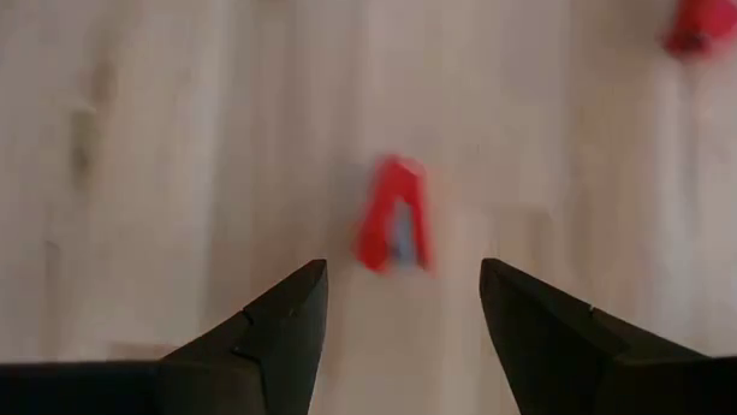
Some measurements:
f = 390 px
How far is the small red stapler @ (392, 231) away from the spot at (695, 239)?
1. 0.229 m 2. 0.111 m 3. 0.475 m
2.
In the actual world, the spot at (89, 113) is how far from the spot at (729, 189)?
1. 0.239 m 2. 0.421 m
1.
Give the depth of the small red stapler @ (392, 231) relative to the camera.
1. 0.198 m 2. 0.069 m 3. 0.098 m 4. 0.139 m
4.
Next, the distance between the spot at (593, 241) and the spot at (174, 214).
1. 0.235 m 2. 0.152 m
2.
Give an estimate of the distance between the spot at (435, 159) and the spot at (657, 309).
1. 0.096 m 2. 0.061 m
1.
